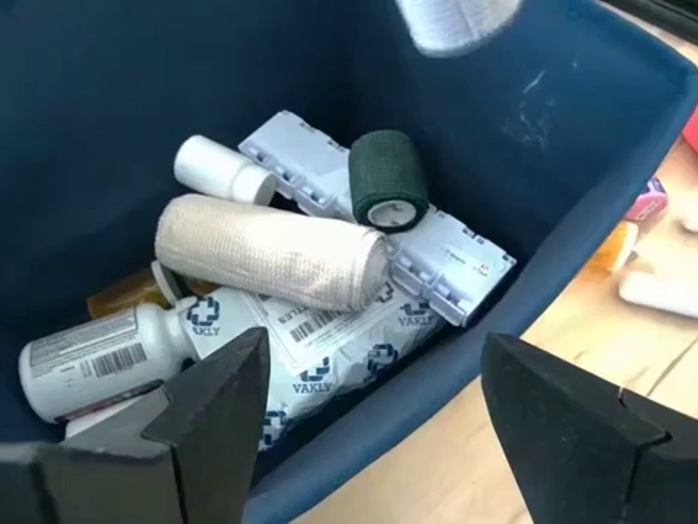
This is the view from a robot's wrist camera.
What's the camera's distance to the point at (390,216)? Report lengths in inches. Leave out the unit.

12.3

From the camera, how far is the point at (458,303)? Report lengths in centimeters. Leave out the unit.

30.7

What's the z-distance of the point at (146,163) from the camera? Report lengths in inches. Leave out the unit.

13.9

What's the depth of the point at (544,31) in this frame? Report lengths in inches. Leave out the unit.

9.5

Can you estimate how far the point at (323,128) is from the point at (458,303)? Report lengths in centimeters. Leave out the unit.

21.3

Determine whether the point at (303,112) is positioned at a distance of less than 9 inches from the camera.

No.

